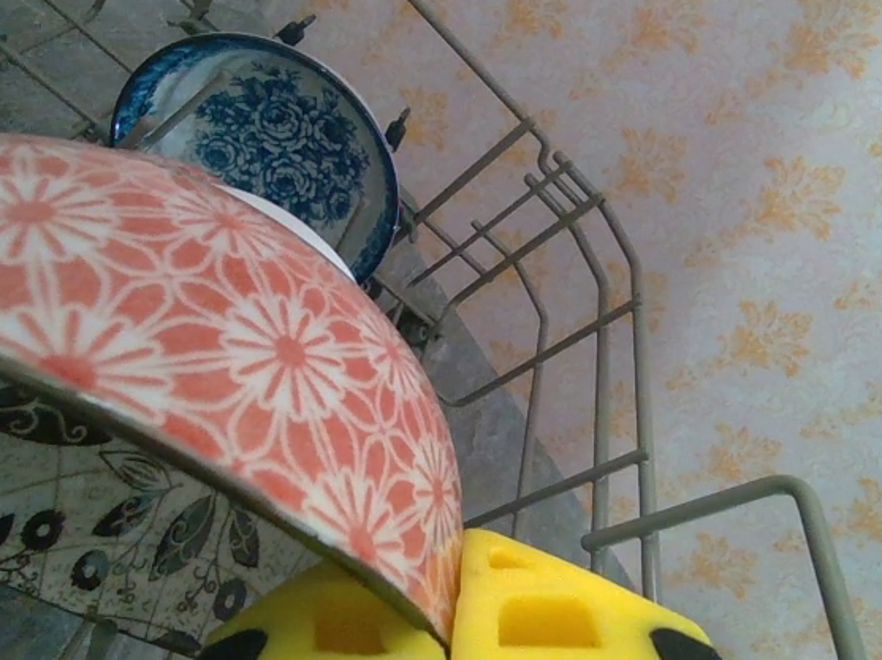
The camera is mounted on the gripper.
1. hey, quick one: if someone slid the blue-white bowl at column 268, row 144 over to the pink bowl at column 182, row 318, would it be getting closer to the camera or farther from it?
Closer
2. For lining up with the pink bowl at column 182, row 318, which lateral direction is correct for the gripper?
Left
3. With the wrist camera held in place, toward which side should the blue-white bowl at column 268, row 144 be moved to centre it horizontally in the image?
Right
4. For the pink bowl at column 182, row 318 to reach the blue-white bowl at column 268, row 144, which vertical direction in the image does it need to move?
Up
